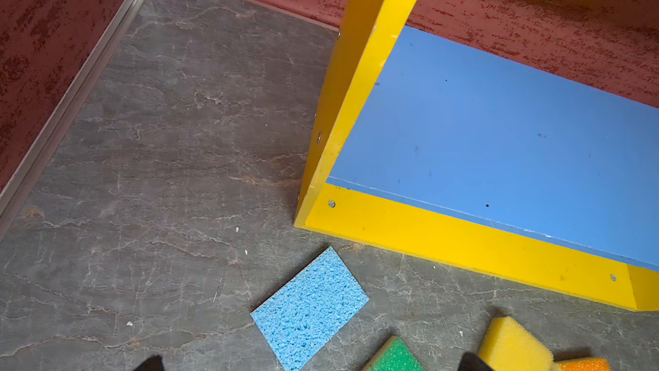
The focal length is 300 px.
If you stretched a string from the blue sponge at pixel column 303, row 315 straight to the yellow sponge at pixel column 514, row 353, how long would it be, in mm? ~255 millimeters
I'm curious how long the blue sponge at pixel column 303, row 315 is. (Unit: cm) around 11.8 centimeters
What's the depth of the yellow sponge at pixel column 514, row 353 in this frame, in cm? The camera is 35.1 centimeters from the yellow sponge at pixel column 514, row 353.
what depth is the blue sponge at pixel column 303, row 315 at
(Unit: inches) 13.2 inches.
